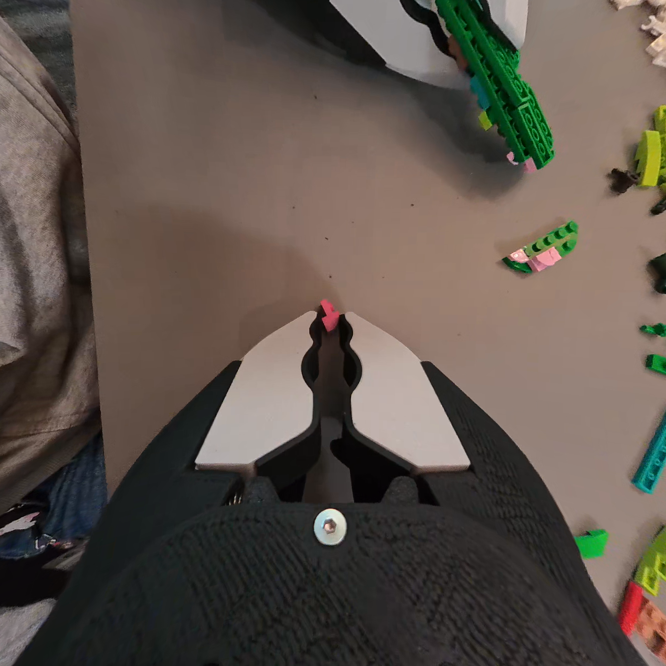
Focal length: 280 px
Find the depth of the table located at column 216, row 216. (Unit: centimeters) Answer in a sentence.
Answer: The table located at column 216, row 216 sits 15.4 centimeters from the camera.
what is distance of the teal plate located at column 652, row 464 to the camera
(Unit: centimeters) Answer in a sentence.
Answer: The teal plate located at column 652, row 464 is at a depth of 14.3 centimeters.
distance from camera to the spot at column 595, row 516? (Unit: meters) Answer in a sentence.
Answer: The camera sees the spot at column 595, row 516 at a depth of 0.139 meters.
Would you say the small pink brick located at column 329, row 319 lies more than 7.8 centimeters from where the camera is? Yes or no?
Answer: yes
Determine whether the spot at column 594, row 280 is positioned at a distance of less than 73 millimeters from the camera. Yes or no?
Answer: no
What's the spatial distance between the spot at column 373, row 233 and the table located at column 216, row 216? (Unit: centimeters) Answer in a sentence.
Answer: Taking depth into account, the spot at column 373, row 233 and the table located at column 216, row 216 are 8.8 centimeters apart.
